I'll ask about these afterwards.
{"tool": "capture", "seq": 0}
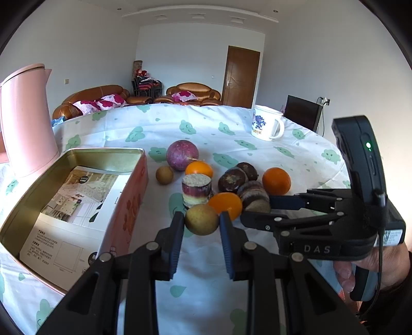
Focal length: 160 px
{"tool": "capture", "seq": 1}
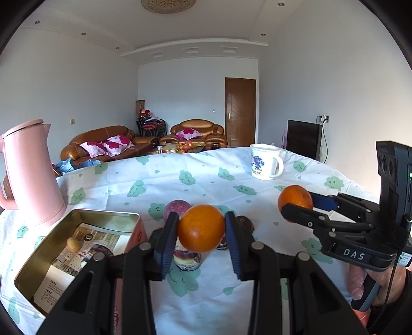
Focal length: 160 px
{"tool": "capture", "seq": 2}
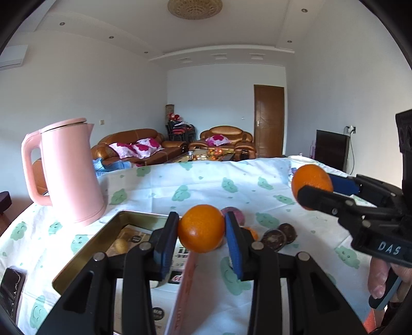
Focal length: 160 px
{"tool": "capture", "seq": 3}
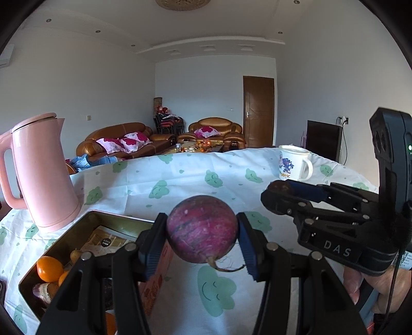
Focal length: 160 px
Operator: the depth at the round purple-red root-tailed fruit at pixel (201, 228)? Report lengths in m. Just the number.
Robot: 0.09
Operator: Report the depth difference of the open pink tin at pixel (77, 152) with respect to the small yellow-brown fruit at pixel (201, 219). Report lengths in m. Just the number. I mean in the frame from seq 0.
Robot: 0.09
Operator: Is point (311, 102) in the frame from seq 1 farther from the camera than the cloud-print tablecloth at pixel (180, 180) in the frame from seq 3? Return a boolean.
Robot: True
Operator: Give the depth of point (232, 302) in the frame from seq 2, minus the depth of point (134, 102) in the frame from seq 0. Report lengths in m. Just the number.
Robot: -2.75
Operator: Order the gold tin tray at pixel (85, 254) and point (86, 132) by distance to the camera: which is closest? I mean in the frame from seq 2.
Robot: gold tin tray at pixel (85, 254)
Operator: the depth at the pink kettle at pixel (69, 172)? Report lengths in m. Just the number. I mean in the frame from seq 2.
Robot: 0.24
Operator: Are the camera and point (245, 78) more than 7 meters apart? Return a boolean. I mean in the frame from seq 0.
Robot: False
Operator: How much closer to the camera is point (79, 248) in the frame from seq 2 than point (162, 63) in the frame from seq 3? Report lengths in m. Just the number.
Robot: 3.58
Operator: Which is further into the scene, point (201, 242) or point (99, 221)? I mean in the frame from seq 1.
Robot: point (99, 221)
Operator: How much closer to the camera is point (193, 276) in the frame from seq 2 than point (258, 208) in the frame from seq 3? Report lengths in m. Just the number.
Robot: 0.12
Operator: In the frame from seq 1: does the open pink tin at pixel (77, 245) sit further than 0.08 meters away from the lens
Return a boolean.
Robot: True
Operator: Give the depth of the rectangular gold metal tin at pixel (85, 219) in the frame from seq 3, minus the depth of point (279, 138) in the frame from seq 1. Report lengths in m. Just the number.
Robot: -2.53
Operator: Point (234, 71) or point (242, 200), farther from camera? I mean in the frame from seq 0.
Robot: point (234, 71)
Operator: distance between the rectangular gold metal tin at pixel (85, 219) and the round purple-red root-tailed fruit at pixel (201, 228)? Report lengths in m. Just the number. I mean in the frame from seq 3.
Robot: 0.22
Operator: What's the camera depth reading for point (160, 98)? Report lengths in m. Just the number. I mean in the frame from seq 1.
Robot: 4.05
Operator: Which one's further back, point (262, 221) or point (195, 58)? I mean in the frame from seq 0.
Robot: point (195, 58)
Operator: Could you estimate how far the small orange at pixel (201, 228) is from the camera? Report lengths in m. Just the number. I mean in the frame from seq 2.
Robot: 0.10
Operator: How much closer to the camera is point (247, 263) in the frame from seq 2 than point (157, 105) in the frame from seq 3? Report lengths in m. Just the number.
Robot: 4.15
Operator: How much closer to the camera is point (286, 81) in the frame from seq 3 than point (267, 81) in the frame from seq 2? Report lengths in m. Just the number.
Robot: 0.81
